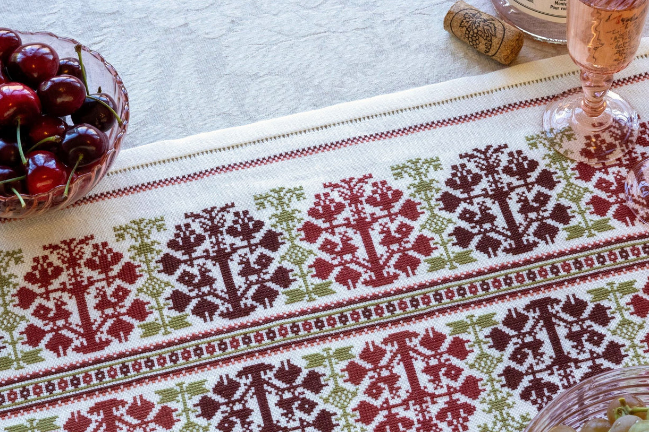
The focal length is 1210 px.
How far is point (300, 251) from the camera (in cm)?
61.8
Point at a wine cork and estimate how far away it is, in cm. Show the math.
Location: (483, 32)
Edges: (447, 12), (518, 51)
Size in the image = √((518 - 447)² + (51 - 12)²) = 81 px
Physical size ≈ 4.4 cm
Depth = focal length × physical size / size in the image = 1210 × 4.4 / 81 = 65.7 cm
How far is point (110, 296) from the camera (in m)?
0.611
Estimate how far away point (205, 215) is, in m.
0.626
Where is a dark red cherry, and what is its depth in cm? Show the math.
Location: (33, 63)
Edges: (7, 68), (59, 59)
Size in the image = √((59 - 7)² + (68 - 59)²) = 53 px
Physical size ≈ 2.6 cm
Depth = focal length × physical size / size in the image = 1210 × 2.6 / 53 = 59.4 cm
